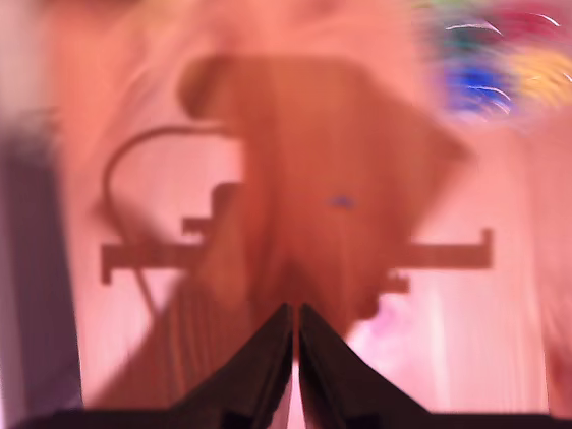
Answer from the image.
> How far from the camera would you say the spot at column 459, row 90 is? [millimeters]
219mm
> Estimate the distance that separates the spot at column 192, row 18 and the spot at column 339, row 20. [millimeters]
73mm
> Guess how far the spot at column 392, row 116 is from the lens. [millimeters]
227mm
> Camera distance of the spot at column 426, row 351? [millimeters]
222mm
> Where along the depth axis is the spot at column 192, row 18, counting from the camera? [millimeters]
232mm
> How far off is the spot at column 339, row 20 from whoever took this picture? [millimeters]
230mm
